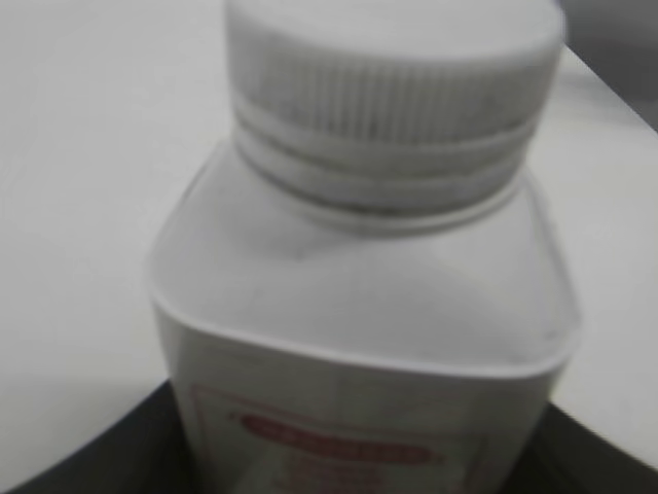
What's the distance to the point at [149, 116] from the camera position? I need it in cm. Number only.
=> 29.3
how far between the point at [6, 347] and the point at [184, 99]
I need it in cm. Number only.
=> 19.8
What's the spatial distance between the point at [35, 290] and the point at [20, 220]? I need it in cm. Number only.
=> 4.5
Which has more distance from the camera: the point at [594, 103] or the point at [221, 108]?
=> point at [594, 103]
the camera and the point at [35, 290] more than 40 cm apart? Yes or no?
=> No
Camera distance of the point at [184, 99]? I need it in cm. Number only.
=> 31.7
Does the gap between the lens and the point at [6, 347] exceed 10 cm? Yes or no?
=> Yes
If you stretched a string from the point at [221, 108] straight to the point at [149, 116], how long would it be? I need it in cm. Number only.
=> 4.3
